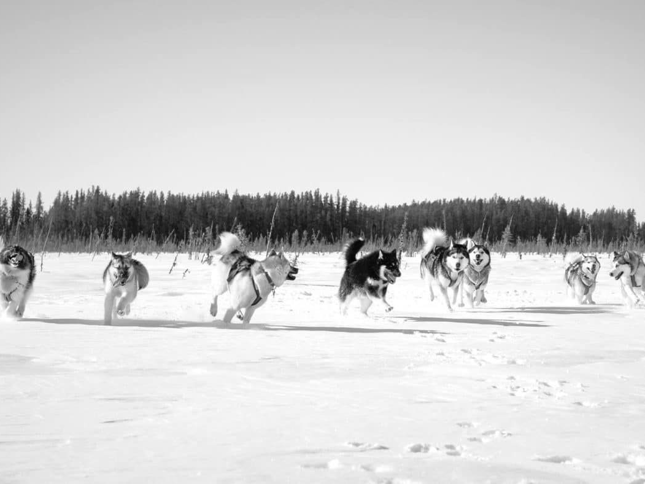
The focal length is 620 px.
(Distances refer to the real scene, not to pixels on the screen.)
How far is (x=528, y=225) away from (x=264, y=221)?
91.6 ft

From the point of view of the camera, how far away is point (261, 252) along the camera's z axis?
26134 millimetres

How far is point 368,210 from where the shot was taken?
71.8 metres

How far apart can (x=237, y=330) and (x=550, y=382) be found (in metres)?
3.83

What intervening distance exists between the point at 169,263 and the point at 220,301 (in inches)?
349

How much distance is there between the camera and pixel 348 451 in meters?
2.77

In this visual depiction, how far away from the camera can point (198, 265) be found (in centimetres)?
1898

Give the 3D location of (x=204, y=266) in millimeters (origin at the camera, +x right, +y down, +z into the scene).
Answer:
(-3443, 710, 18371)

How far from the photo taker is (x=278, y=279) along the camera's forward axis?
8.10 m

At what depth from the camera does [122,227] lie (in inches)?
2376

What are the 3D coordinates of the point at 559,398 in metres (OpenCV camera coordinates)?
(1.53, 1.01, 3.93)

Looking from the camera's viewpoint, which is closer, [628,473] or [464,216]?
[628,473]

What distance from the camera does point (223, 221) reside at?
6219 cm

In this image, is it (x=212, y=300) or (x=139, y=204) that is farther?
(x=139, y=204)

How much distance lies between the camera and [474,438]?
118 inches

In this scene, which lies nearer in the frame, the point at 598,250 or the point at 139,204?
the point at 598,250

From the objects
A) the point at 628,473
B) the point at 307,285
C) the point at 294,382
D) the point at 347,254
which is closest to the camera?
the point at 628,473

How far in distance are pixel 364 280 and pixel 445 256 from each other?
2360 mm

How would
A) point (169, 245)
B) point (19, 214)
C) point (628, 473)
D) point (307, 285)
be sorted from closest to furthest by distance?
1. point (628, 473)
2. point (307, 285)
3. point (169, 245)
4. point (19, 214)

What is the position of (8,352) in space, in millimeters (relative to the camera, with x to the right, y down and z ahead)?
(-2577, 907, 5237)

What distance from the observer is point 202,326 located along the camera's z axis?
7.56 metres

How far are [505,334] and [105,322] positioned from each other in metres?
4.78

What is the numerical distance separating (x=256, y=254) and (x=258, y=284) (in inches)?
618
